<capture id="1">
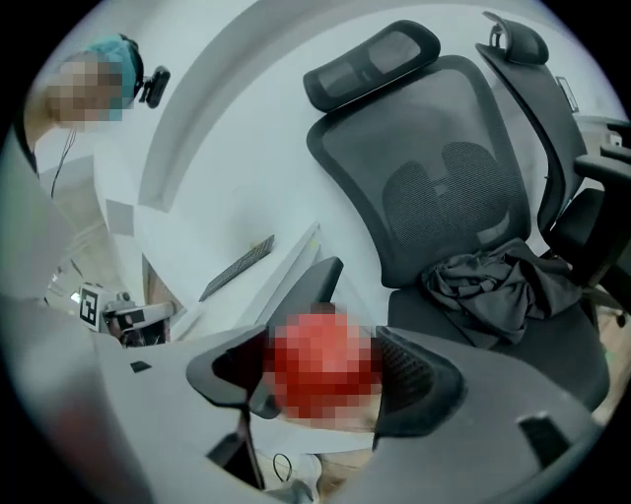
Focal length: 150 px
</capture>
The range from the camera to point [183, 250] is 76.2 centimetres.
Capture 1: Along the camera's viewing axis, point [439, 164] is 26.0 centimetres out.
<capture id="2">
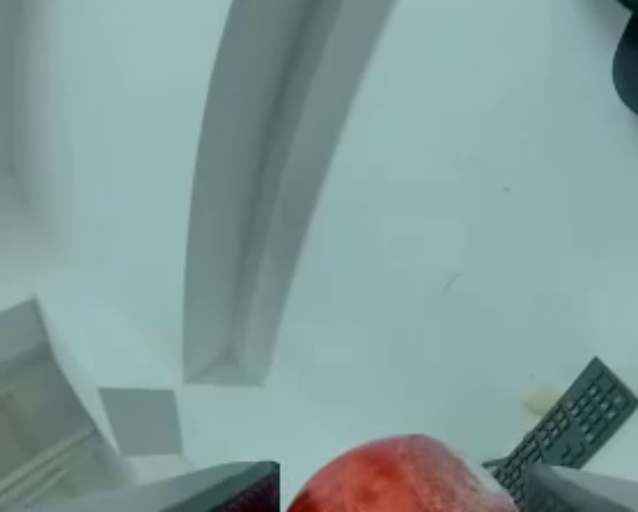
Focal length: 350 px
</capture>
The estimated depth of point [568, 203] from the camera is 39.8 centimetres.
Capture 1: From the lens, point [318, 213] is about 52.5 centimetres away.
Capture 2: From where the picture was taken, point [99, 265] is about 103.7 centimetres away.
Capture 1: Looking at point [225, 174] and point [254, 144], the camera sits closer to point [254, 144].
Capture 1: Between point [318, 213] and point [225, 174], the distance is 43.4 centimetres.
